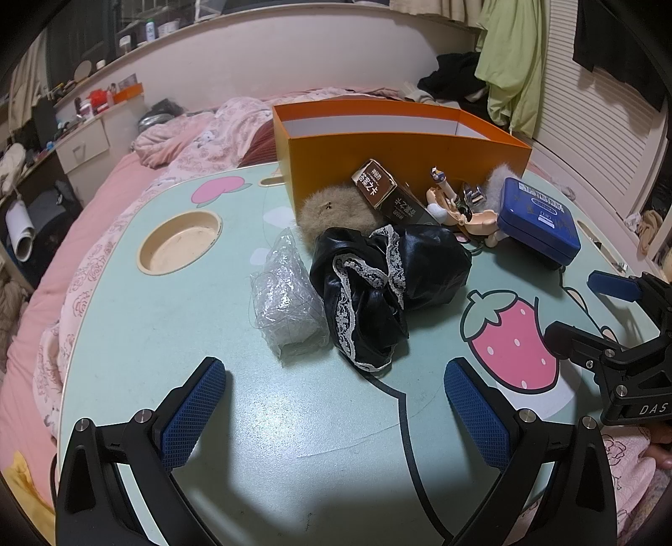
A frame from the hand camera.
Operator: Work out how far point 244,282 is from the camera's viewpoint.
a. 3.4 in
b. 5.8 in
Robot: b.
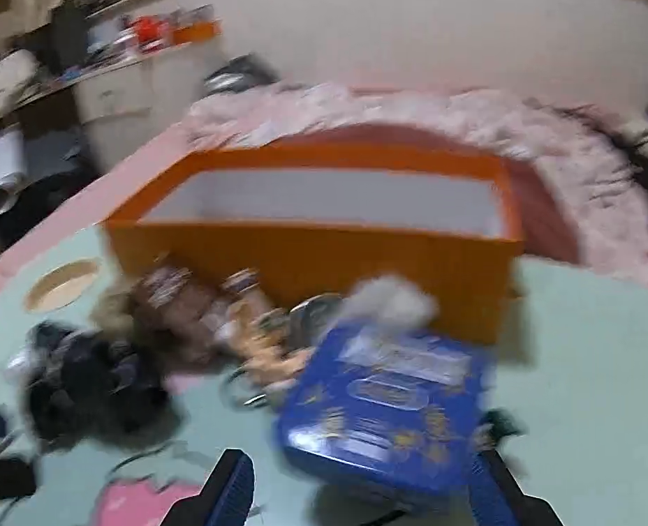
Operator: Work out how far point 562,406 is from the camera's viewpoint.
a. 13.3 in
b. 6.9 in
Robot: b.
